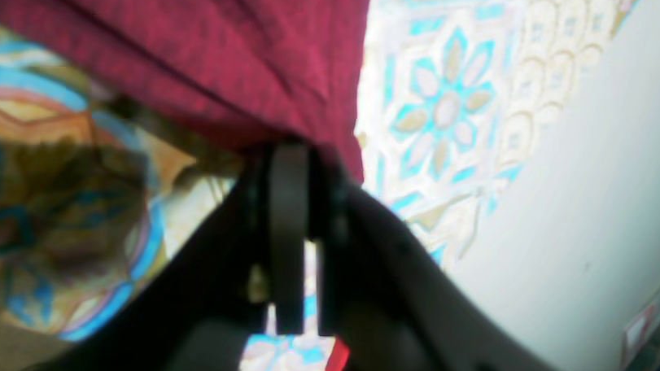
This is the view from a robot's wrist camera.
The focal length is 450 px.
Q: Point x=369, y=86 is how far from the camera? Report lengths in mm. Leave out the unit.
A: 181
Q: Point x=214, y=185 is how far from the camera? Report lengths in mm. Leave out the unit.
A: 155
Q: Point x=204, y=104 is how far from the camera? Report lengths in mm. Leave out the unit.
A: 118
Q: Point x=513, y=333 is how far from the camera? Report lengths in mm. Leave out the unit.
A: 344
Q: Point x=151, y=63 is how far from the camera? Report lengths in mm. Leave out the unit.
A: 110
Q: Point x=46, y=123 is how far from the camera? Report lengths in mm. Leave out the unit.
A: 118
Q: Now find how far point x=369, y=86 is from point x=46, y=123. Report lengths in mm. Leave out the unit.
A: 115
